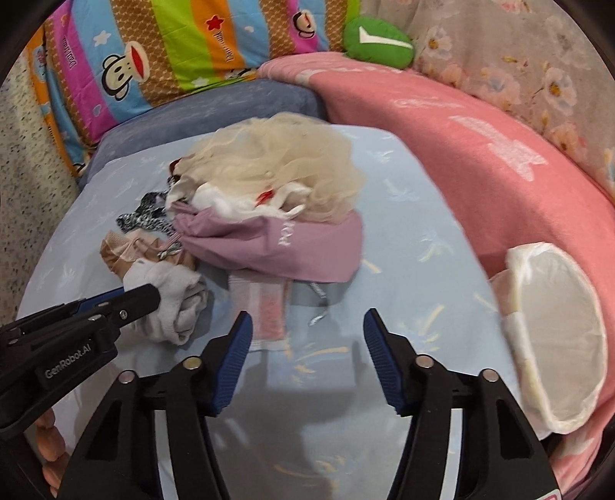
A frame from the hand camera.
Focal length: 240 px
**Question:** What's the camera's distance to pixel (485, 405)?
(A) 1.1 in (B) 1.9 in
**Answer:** B

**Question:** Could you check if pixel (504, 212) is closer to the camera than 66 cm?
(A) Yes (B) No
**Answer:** A

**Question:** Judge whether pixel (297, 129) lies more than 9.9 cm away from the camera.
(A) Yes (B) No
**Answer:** A

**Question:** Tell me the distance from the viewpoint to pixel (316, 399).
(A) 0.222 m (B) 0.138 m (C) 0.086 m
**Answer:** B

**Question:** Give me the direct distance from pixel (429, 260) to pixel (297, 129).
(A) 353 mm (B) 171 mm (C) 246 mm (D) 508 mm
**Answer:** B

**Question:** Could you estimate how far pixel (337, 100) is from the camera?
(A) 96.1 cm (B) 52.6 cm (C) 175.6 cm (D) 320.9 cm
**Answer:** B

